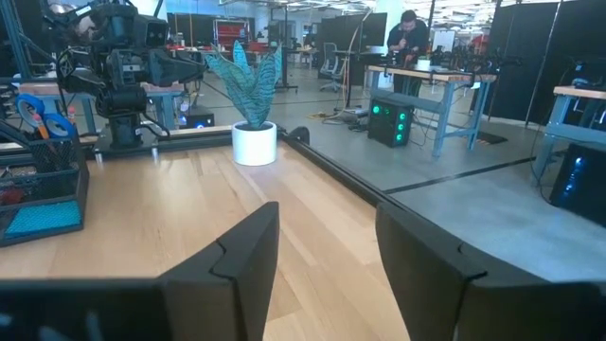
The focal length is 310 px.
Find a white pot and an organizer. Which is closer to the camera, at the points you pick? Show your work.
White pot: at (256, 142), depth ≈ 63.0 cm
Organizer: at (43, 185), depth ≈ 44.2 cm
Depths: 44.2 < 63.0
Answer: organizer
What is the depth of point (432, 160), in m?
3.244
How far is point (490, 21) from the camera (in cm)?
383.3
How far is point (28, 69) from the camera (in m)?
1.765
